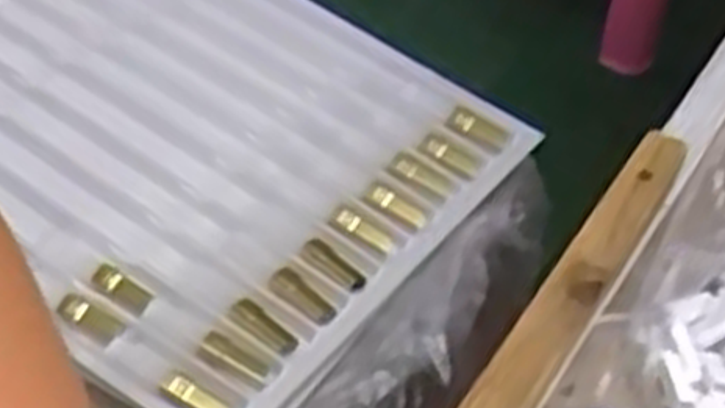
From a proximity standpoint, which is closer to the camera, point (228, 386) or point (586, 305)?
point (586, 305)

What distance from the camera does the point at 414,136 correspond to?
804 mm

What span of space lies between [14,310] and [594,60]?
1.38 metres

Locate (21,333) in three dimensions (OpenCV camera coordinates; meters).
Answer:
(-0.096, 0.036, 0.347)

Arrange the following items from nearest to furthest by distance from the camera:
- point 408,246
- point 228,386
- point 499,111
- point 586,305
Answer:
point 586,305
point 228,386
point 408,246
point 499,111

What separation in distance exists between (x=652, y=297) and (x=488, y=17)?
1381 mm

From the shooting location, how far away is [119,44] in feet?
2.78

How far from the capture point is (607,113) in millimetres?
1682

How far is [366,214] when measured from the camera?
29.75 inches

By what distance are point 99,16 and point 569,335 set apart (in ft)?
1.68

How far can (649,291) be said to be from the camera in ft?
1.59

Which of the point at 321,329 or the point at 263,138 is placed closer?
the point at 321,329

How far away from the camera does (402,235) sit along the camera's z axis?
75.3 centimetres

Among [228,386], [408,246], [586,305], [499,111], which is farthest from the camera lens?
[499,111]

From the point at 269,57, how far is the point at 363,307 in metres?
0.23

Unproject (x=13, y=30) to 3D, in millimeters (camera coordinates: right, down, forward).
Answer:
(-237, -117, 832)

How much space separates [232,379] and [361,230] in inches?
5.27

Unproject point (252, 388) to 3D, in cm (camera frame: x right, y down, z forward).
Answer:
(-5.8, 9.7, 66.1)

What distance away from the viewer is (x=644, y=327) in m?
0.48

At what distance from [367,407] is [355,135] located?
0.20m

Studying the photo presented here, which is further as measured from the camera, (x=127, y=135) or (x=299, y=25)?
(x=299, y=25)

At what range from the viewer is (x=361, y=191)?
2.523 ft

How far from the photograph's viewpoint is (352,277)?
72.0 centimetres
